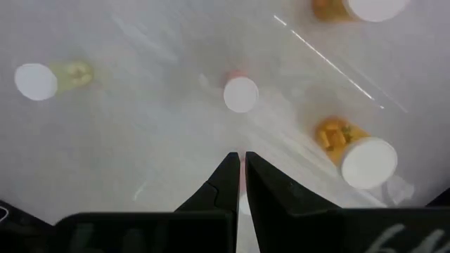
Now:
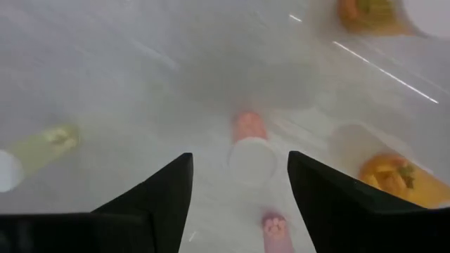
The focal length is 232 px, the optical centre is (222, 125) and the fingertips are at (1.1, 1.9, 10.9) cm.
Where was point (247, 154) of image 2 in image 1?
[238, 86]
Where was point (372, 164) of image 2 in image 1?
[324, 124]
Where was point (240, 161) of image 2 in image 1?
[232, 91]
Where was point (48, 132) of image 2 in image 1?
[70, 65]
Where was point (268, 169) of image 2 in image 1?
[251, 102]
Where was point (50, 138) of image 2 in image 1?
[70, 71]
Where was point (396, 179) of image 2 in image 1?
[340, 135]
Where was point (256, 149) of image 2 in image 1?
[244, 84]
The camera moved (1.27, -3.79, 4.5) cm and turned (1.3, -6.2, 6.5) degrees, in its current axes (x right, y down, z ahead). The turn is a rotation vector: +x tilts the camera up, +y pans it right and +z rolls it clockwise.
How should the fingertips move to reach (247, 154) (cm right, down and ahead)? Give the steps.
Same point in image 1: (238, 86)
Lens distortion: small
With the camera's turn undone = (238, 86) rotated by (-1.3, 6.2, -6.5) degrees = (259, 88)
Parallax in y = 88 - 154 = -66 px
Pixels from centre = 88 - 125 = -37 px
Depth = (focal length * move down - pixels from centre * move ahead) / parallax = (232 * (-3.79) - (-37) * 4.5) / (-66) = (-879.28 - (-166.5)) / (-66) = -712.78 / (-66) = 10.8 cm
Right of the camera = (x - centre x) * depth / focal length = (247 - 222) * 10.8 / 232 = 1.2 cm
Down from the camera = (y - centre y) * depth / focal length = (154 - 125) * 10.8 / 232 = 1.4 cm
From the fingertips = (right, down, depth) - fingertips = (1.2, 1.4, 10.8) - (1.1, 1.9, 10.9) = (0.1, -0.5, -0.1) cm
If I closed now, would that point be between the fingertips? yes
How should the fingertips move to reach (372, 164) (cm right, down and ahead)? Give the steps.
Same point in image 1: (324, 124)
Lens distortion: small
With the camera's turn undone = (324, 124) rotated by (-1.3, 6.2, -6.5) degrees = (355, 116)
Parallax in y = 116 - 164 = -48 px
Pixels from centre = 116 - 125 = -9 px
Depth = (focal length * move down - pixels from centre * move ahead) / parallax = (232 * (-3.79) - (-9) * 4.5) / (-48) = (-879.28 - (-40.5)) / (-48) = -838.78 / (-48) = 17.5 cm
Right of the camera ~ 11.5 cm
Down from the camera ~ 3.0 cm
From the fingertips = (right, down, depth) - fingertips = (11.5, 3.0, 17.5) - (1.1, 1.9, 10.9) = (10.4, 1.1, 6.6) cm
If I closed now, would that point be between the fingertips? no
